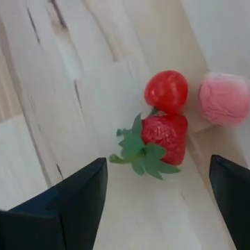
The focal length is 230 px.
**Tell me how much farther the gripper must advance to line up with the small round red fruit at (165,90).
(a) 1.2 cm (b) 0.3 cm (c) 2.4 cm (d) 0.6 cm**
(c) 2.4 cm

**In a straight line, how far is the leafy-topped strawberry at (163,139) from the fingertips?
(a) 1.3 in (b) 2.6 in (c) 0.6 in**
(c) 0.6 in

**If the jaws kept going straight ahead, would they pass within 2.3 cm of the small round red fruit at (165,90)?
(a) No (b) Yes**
(a) No

